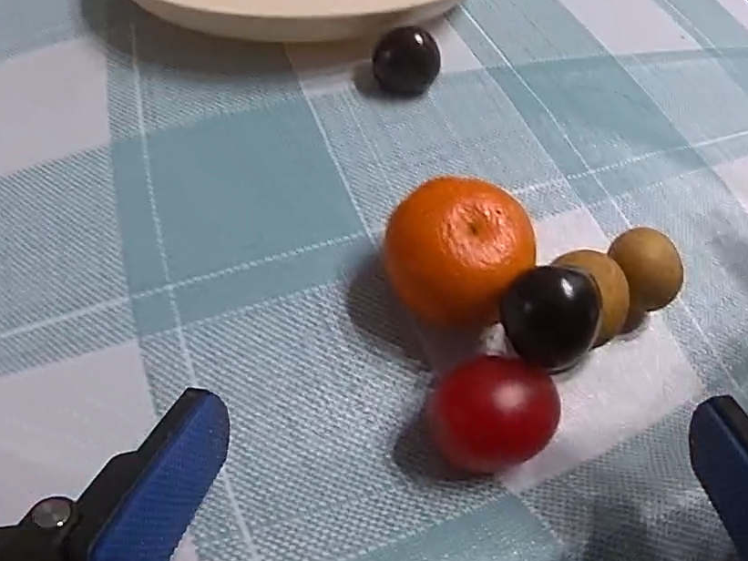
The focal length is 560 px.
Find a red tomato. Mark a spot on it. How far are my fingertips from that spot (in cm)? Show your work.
Where the fingertips would meet: pixel (456, 379), depth ~ 13.1 cm
Red tomato: pixel (495, 413), depth ~ 11.7 cm
Forward = object depth - fingertip depth = 11.7 - 13.1 = -1.4 cm
Right of the fingertips ~ 0.8 cm
Down from the fingertips ~ 0.4 cm
Distance = sqrt(forward**2 + right**2 + down**2) = sqrt((-1.4)**2 + 0.8**2 + 0.4**2) = 1.7 cm
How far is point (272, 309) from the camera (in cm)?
14.6
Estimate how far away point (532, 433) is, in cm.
12.0
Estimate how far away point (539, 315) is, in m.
0.121
